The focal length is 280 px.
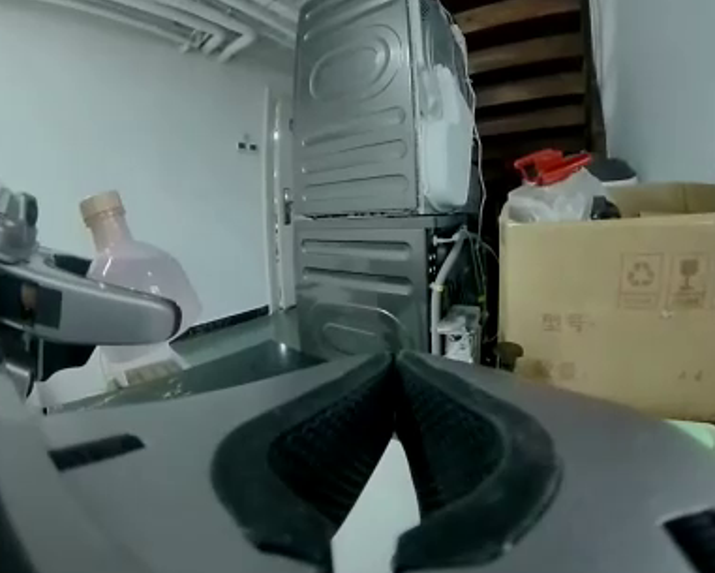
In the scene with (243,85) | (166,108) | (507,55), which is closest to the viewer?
(507,55)

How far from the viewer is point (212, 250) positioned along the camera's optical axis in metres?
2.148

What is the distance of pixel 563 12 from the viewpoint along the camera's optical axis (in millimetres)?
762

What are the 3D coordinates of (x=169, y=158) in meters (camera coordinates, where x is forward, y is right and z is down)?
(1.745, -1.388, -0.835)

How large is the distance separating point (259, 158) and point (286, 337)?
1.525m

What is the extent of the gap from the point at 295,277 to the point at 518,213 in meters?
0.751

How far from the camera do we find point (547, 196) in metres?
0.462

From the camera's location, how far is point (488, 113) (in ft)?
5.482

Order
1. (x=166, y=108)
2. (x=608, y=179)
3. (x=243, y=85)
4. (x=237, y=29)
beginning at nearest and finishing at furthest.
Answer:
(x=608, y=179) → (x=237, y=29) → (x=166, y=108) → (x=243, y=85)

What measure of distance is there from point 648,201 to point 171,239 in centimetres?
247.2

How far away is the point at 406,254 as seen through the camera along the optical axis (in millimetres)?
721

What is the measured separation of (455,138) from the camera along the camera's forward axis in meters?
0.677

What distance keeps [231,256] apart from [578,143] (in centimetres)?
291.2

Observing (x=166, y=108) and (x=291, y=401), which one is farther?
(x=166, y=108)

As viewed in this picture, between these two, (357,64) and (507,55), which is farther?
(507,55)

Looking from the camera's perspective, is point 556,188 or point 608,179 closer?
point 556,188

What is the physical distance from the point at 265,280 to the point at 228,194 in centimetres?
82.3

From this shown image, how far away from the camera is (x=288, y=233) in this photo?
2659 mm

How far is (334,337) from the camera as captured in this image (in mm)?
950

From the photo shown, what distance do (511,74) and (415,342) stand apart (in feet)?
5.742

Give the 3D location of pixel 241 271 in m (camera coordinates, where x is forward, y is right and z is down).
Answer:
(2.371, -0.982, -0.100)

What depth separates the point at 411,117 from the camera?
617 mm

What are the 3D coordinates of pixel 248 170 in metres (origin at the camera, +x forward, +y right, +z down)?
(2.245, -0.962, -0.954)
